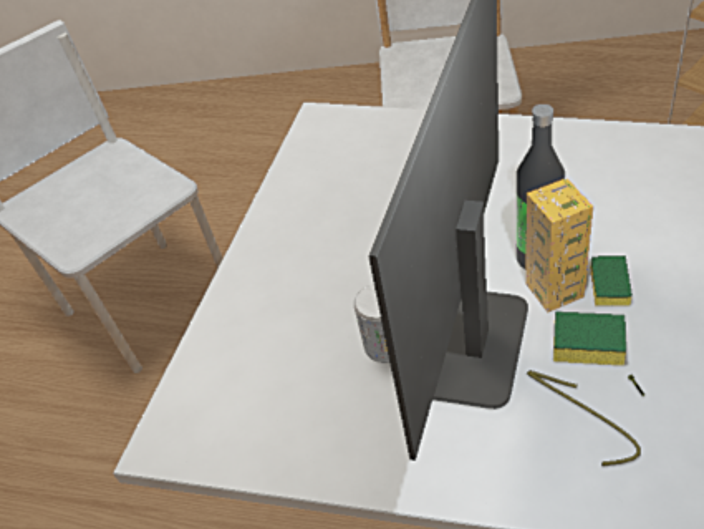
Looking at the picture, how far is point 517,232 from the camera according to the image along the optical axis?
48.95 inches

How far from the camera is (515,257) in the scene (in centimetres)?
129.9

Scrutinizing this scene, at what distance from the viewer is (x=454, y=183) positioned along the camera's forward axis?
94.0cm

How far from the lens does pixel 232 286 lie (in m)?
1.361

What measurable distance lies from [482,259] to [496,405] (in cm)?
21.8

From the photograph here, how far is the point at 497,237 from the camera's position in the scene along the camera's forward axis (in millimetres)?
1342

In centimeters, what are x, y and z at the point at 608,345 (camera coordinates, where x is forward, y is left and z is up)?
(109.7, -38.0, -12.0)

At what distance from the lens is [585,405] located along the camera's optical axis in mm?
1074

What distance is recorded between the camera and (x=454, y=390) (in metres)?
1.126

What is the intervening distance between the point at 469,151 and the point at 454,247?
0.428ft

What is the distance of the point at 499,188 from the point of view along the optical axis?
1.431 m

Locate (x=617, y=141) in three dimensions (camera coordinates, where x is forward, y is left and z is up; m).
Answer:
(1.474, -0.523, 0.243)

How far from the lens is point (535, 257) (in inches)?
46.11

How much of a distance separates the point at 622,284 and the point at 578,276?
0.259 feet

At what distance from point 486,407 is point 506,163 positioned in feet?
1.842

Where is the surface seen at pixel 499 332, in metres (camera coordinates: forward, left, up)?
(1.186, -0.232, -0.106)
